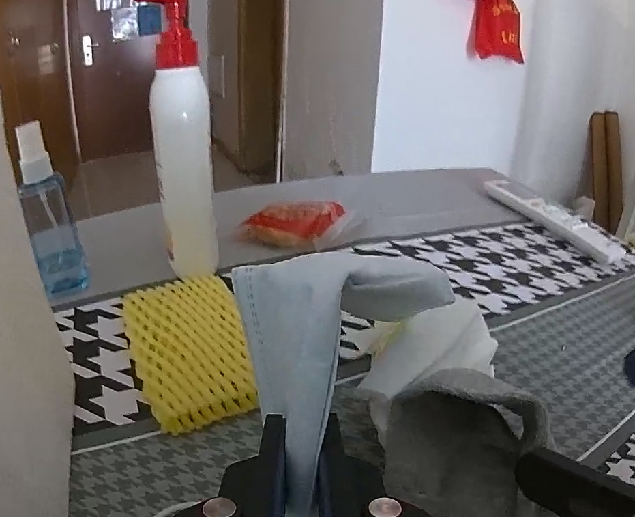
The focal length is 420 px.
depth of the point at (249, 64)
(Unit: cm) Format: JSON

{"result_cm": 248.5}

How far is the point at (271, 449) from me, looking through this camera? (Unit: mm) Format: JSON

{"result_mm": 95}

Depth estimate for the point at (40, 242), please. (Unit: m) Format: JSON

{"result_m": 0.252}

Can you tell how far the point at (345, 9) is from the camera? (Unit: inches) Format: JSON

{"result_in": 52.6}

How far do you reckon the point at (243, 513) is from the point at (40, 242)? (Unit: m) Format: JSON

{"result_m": 0.263}

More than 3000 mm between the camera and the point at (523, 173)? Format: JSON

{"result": false}

